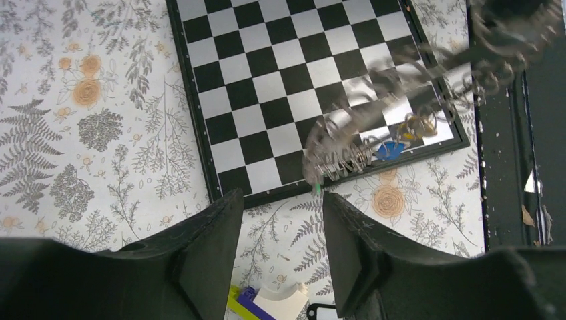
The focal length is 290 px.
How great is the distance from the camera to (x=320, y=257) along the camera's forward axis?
0.343 meters

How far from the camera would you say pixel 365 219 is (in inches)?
4.07

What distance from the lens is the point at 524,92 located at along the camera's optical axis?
368 millimetres

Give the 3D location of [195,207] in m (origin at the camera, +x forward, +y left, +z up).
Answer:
(0.359, 0.111, -0.056)

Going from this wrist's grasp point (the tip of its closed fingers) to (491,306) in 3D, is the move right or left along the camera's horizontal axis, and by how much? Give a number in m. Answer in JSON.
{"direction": "right", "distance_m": 0.026}

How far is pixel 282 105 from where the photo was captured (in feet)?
1.170

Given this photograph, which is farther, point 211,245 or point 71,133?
point 71,133

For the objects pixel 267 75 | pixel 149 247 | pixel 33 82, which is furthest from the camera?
pixel 33 82

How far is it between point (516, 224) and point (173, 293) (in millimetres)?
413

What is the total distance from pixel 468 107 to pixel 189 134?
36.6 centimetres

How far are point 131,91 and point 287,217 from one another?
0.272 metres

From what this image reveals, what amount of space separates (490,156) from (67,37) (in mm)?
600

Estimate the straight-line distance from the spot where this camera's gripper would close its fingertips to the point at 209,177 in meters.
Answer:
0.213

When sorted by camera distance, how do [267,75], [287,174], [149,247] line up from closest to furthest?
[149,247], [287,174], [267,75]

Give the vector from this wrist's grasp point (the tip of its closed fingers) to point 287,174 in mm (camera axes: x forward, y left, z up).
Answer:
(192, -6, 5)

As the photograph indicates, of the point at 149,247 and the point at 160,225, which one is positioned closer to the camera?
the point at 149,247

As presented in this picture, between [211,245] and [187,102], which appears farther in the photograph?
[187,102]

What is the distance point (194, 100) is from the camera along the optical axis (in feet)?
1.190

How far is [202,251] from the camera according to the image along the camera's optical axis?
0.267 ft

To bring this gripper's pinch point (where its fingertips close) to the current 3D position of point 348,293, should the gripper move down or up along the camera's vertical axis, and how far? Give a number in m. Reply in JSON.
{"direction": "down", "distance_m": 0.022}

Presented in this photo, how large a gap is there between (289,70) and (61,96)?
1.044 feet

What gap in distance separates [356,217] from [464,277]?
0.223ft

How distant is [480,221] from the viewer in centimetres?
34.3

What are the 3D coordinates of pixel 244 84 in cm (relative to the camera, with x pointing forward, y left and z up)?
(36.3, 5.0, 10.0)

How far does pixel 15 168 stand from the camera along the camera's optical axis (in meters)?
0.378

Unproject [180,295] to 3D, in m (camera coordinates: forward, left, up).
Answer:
(0.066, 0.024, -0.031)

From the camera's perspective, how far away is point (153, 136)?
37.8cm
